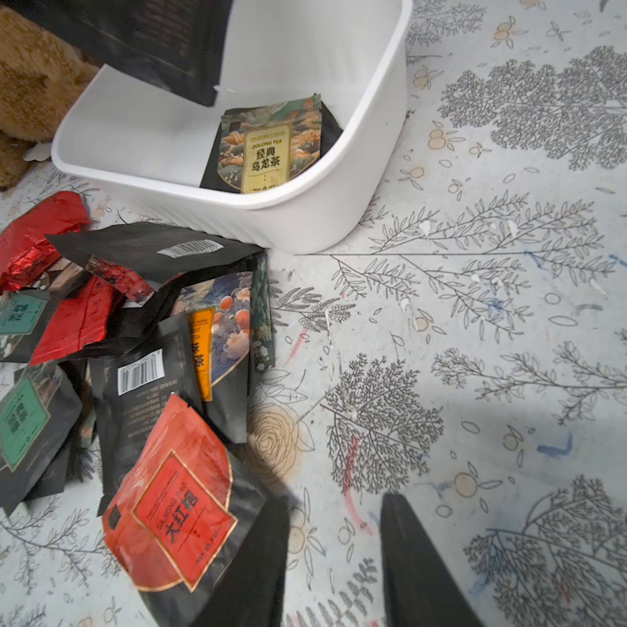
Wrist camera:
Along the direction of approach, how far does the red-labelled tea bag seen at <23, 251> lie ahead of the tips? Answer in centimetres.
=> 21.6 centimetres
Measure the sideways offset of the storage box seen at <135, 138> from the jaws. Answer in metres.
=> left by 0.173 metres
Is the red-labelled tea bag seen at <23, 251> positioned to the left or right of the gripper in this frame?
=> left
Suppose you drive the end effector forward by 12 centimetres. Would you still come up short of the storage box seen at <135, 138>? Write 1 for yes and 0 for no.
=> 1
